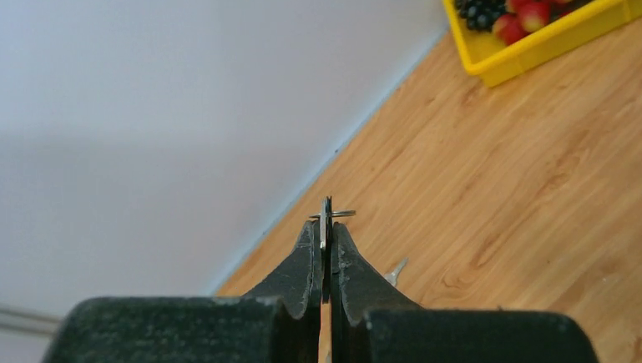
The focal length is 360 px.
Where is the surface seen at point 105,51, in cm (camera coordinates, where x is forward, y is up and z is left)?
(49.8, 17.8, 29.4)

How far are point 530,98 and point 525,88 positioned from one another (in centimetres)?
1.9

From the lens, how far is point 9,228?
0.558 metres

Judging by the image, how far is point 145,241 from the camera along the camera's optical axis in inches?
25.96

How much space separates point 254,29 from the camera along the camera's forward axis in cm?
55.6

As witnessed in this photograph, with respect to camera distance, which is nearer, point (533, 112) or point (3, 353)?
point (533, 112)

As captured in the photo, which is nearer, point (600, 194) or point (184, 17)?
point (600, 194)

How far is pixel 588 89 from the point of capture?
0.435m

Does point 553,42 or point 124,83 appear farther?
point 124,83

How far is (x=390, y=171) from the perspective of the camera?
0.588 metres

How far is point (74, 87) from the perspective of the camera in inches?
19.84

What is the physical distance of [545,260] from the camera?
379 millimetres

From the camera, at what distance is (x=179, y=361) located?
0.031 m

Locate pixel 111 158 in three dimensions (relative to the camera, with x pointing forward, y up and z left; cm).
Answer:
(56.7, 3.5, 32.6)

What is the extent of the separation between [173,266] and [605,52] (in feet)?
2.534

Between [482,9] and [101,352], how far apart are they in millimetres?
655

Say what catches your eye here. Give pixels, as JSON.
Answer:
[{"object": "thin key", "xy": [327, 211]}]

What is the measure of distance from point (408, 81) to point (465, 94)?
13.1 centimetres
